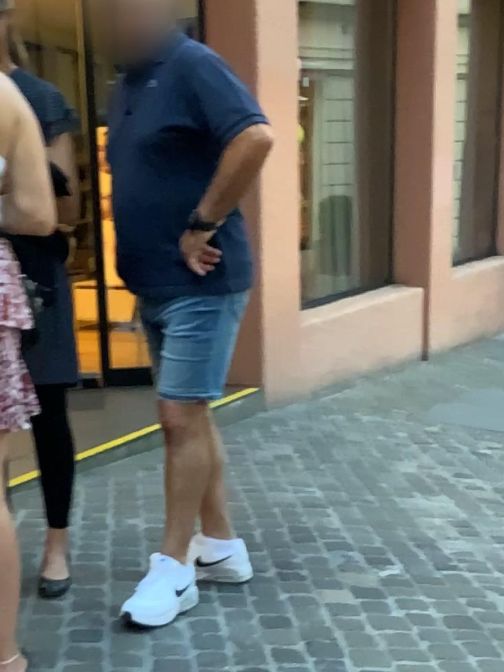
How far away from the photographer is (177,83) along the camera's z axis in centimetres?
283

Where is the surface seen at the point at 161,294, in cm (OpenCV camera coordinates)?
(-24, -11, 287)

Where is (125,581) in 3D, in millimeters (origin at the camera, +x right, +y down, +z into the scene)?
(-367, 717, 3143)

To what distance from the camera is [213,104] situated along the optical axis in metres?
2.81

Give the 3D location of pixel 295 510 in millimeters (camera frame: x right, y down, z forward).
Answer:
(158, 633, 3970)

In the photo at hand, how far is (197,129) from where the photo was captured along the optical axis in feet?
9.33

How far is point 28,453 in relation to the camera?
3.02 m

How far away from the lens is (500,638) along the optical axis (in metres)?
2.90

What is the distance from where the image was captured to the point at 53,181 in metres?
2.95

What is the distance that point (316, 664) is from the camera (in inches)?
104

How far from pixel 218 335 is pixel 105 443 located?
2.00m

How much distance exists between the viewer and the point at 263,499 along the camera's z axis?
4.08 m

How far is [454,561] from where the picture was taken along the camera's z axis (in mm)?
3522
